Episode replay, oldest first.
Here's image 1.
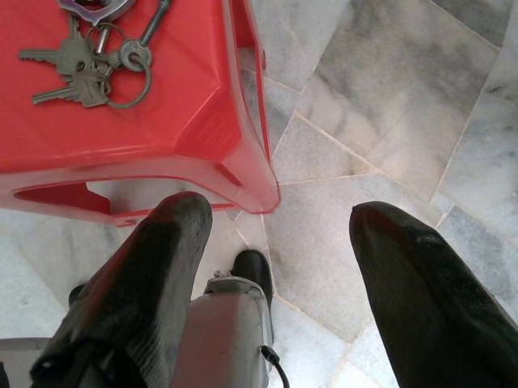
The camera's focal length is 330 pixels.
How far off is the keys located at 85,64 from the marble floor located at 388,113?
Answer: 573 mm.
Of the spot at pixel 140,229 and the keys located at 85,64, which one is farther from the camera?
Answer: The keys located at 85,64.
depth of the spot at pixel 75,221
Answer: 645 mm.
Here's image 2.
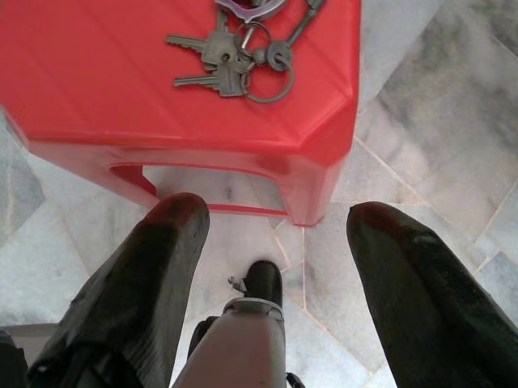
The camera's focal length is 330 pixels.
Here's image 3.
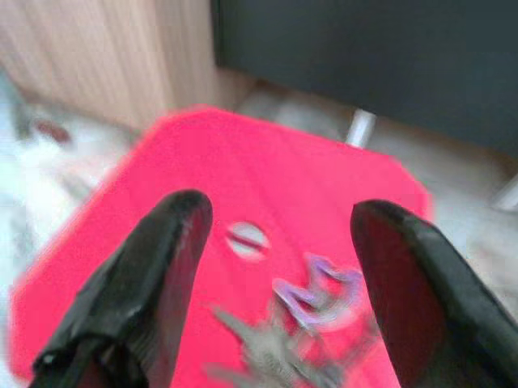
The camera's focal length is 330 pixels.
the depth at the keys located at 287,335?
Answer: 221 mm.
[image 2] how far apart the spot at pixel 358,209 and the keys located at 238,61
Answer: 144 mm.
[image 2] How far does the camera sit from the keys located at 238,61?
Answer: 206 mm.
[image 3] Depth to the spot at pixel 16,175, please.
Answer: 839 mm.
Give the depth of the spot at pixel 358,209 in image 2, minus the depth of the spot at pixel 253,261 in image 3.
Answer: -155 mm.
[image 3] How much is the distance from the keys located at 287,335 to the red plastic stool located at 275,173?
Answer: 146 mm.
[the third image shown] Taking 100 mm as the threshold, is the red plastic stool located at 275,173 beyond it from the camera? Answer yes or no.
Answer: Yes.
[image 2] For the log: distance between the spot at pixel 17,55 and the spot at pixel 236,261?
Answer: 483 mm.
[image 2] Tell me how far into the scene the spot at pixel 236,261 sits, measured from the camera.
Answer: 634 mm.
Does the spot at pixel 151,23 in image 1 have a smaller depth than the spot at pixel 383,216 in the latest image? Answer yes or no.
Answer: No.
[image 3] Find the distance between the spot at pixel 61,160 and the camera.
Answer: 871 mm.
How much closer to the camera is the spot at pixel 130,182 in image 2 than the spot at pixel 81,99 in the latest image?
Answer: 450 mm.
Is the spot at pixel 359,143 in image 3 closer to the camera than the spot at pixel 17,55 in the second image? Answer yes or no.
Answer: No.
